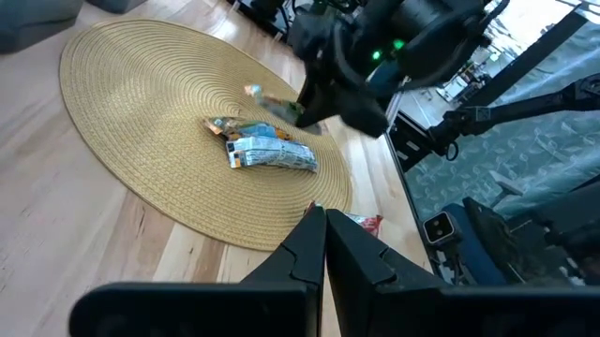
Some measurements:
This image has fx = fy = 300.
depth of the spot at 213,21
53.9 cm.

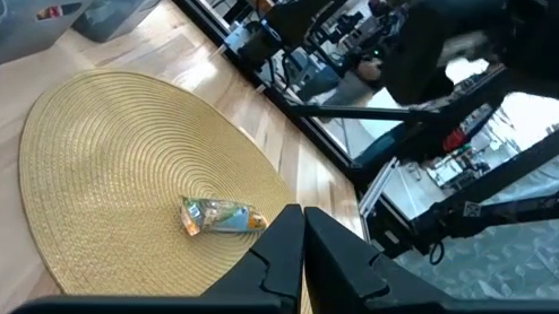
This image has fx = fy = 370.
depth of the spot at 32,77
31.0 cm.

